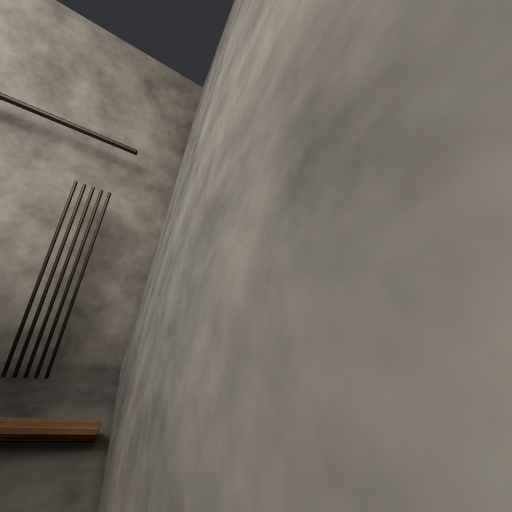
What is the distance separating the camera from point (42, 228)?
64.33 inches

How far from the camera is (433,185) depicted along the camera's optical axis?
3.63 inches

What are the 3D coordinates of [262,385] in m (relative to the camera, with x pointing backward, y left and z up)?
(-0.155, -0.004, -0.087)

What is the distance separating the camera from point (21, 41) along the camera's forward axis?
5.409 ft

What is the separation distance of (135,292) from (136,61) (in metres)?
1.97

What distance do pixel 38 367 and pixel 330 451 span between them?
1968 millimetres

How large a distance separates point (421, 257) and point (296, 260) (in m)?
0.08

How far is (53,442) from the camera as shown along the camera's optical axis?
37.42 inches

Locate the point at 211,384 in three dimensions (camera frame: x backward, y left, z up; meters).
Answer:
(-0.228, 0.044, -0.126)

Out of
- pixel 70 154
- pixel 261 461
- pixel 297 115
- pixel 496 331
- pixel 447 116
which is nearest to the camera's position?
pixel 496 331

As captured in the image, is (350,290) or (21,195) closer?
(350,290)

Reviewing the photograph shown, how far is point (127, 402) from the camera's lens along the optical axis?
2.661 ft

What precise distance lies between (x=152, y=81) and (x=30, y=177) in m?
1.26

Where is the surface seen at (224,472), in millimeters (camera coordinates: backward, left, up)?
(-168, 23, -156)

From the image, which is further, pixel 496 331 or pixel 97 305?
pixel 97 305

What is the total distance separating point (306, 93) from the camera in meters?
0.21

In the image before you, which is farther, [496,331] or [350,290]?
[350,290]

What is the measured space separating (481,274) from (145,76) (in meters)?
2.70

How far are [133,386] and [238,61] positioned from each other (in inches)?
41.46

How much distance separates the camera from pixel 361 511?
8.4 cm

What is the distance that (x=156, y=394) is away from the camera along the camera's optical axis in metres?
0.43

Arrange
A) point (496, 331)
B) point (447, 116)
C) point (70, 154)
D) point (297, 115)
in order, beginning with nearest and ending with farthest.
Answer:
point (496, 331) → point (447, 116) → point (297, 115) → point (70, 154)

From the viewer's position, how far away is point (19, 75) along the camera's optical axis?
1.63m
